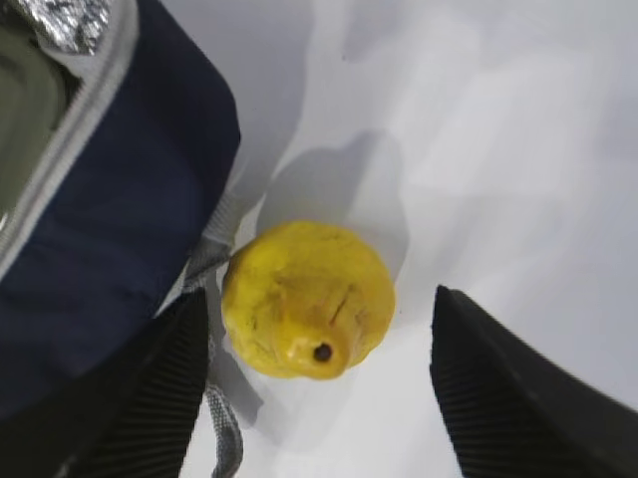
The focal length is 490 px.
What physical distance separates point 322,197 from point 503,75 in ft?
0.360

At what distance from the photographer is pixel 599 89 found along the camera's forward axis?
0.780 feet

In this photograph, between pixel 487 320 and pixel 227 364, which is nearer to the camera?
pixel 487 320

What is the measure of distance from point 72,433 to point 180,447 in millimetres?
41

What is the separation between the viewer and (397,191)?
0.254 meters

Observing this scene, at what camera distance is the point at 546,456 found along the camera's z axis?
65 millimetres

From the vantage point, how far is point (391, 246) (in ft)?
0.836

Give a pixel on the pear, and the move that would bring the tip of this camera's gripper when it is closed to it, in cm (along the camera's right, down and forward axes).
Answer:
(307, 298), offset (-0.4, 0.5, 7.4)

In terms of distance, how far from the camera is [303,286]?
0.201 metres

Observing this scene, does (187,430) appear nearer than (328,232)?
Yes

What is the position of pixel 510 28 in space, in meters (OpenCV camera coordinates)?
(0.094, -0.096, 0.245)

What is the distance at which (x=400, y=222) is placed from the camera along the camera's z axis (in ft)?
0.833

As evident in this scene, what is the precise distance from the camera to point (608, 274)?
237 millimetres

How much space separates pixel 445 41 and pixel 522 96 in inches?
1.88

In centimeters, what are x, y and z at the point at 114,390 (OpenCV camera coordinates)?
(-3.2, 2.6, 7.7)

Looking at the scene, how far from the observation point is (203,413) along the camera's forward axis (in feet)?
0.903

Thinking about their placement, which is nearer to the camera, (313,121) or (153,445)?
(153,445)

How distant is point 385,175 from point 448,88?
0.054 metres
